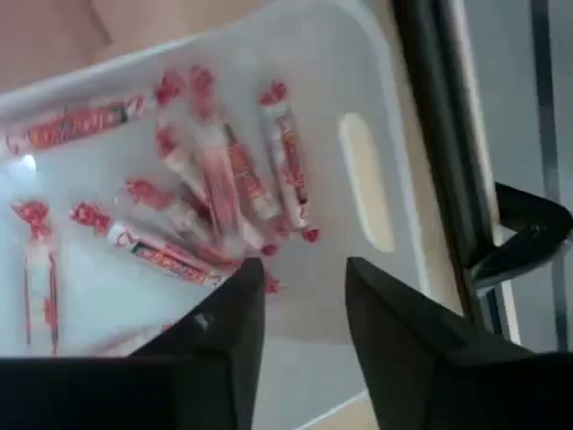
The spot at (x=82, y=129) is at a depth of 151 mm.
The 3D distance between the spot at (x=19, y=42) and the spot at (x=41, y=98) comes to 21 mm.
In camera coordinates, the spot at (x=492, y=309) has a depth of 259 mm.
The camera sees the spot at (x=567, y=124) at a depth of 1490 mm.
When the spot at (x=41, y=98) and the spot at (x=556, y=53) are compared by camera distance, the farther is the spot at (x=556, y=53).
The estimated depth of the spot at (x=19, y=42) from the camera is 145 mm.
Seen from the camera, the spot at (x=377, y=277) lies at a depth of 94 mm.
